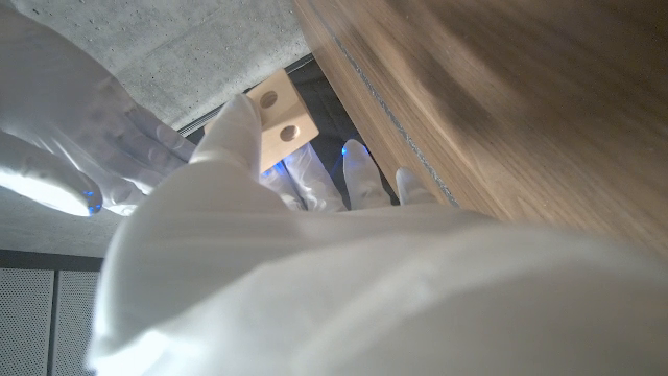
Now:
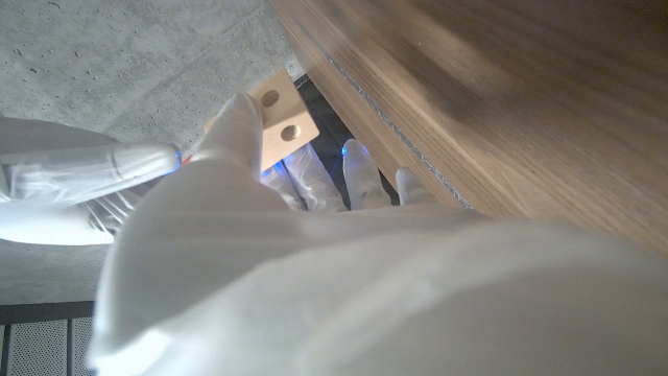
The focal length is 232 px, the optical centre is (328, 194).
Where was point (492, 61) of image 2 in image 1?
[464, 35]
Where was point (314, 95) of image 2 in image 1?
[317, 75]
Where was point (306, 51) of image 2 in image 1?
[313, 30]
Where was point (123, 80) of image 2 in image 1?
[126, 35]
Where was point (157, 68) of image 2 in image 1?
[161, 26]
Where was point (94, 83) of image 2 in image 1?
[96, 33]
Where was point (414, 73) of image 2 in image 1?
[404, 49]
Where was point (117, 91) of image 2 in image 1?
[119, 45]
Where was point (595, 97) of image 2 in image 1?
[537, 68]
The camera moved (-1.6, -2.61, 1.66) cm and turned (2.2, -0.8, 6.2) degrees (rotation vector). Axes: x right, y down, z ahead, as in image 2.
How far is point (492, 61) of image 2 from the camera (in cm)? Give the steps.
In image 1: (464, 35)
Lens distortion: small, but non-square pixels can throw off triangulation
Depth by eye: about 13.6 cm
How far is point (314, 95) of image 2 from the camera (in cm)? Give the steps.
In image 1: (317, 75)
Lens distortion: small, but non-square pixels can throw off triangulation
Depth by eye: about 78.9 cm
